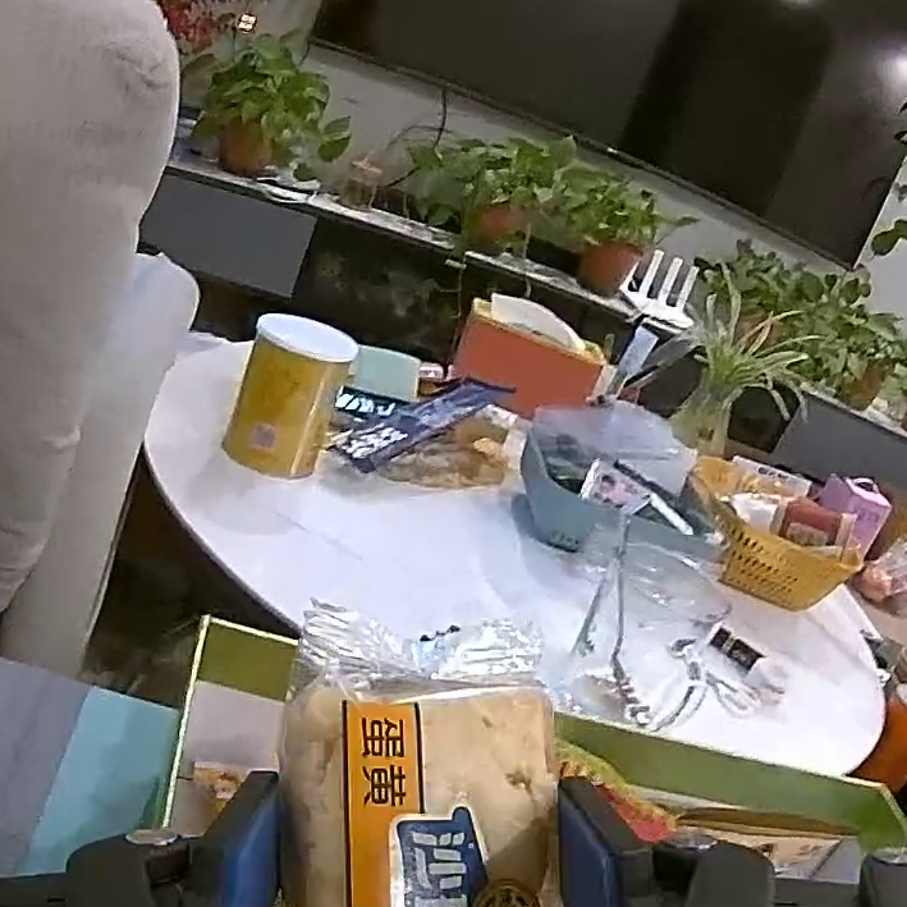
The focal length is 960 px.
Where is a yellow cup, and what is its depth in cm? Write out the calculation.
Pixel: (299, 361)
Edges: (262, 472), (313, 320)
Apparent size = sqrt((313 - 262)^2 + (472 - 320)^2) = 160 px
True size: about 13.3 cm
Depth = focal length * true size / apparent size = 960 * 13.3 / 160 = 79.8 cm
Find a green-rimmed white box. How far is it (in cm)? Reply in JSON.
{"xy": [243, 667], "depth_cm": 29.5}
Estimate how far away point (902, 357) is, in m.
2.371
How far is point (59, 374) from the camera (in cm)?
41.2
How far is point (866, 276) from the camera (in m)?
2.430
